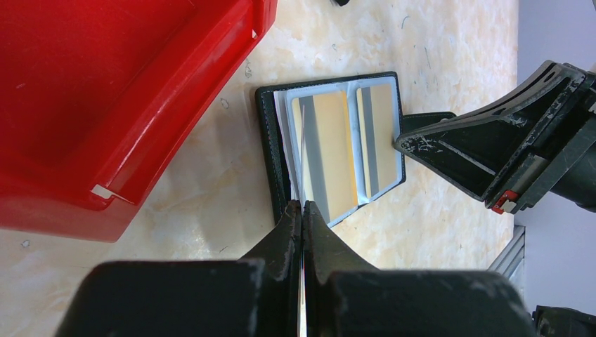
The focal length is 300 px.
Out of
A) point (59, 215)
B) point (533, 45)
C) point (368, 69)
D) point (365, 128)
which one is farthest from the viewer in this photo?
point (533, 45)

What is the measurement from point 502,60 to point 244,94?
1.688ft

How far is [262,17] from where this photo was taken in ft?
0.43

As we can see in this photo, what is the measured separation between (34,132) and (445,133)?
246 mm

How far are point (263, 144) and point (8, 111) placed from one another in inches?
4.34

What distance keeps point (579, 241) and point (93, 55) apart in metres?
0.84

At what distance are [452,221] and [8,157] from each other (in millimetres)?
421

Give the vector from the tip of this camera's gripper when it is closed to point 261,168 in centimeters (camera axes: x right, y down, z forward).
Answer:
(-2.5, -2.0, 3.5)

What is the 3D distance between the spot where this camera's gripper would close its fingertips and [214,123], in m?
0.07

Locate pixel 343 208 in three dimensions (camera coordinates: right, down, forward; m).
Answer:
(0.029, 0.029, 0.219)

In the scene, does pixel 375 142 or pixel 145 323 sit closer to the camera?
pixel 145 323

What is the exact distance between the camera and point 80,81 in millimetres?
120

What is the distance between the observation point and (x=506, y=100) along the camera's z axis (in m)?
0.22

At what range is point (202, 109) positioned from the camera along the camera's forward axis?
4.82 inches

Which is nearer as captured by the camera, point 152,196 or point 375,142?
point 152,196

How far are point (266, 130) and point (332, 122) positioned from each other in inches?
1.98

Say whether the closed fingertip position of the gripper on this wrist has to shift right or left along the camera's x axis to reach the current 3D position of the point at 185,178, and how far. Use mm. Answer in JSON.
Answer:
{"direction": "left", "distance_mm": 59}

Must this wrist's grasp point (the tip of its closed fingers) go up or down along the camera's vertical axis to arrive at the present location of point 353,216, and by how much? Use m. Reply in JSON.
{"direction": "down", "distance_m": 0.020}

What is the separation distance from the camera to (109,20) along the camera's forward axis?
0.13 m

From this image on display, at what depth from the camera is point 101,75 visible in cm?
12.5

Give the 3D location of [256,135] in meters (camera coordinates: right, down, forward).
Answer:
(-0.028, -0.019, 0.180)

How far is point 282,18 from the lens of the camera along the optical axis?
0.615 feet

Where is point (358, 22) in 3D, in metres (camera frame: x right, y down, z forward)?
(0.044, -0.115, 0.239)

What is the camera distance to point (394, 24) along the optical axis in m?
0.27

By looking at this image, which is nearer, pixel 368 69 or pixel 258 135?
pixel 258 135

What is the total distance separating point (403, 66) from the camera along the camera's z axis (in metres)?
0.29

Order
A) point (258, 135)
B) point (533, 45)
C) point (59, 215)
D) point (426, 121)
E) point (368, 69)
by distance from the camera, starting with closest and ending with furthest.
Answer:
point (59, 215) → point (258, 135) → point (368, 69) → point (426, 121) → point (533, 45)
